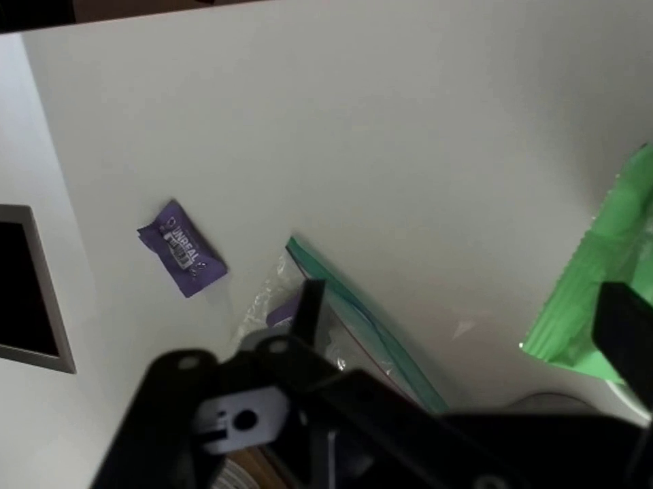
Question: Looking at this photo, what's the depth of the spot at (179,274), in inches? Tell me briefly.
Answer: From where the picture was taken, the spot at (179,274) is about 17 inches away.

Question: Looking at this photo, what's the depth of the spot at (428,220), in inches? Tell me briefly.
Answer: From where the picture was taken, the spot at (428,220) is about 13 inches away.

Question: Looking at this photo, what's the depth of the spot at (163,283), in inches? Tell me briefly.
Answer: From where the picture was taken, the spot at (163,283) is about 18 inches away.

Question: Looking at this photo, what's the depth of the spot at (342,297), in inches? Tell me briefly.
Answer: From where the picture was taken, the spot at (342,297) is about 15 inches away.

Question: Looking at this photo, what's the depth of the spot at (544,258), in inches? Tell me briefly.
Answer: From where the picture was taken, the spot at (544,258) is about 12 inches away.

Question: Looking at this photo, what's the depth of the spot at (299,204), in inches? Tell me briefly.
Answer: From where the picture was taken, the spot at (299,204) is about 15 inches away.

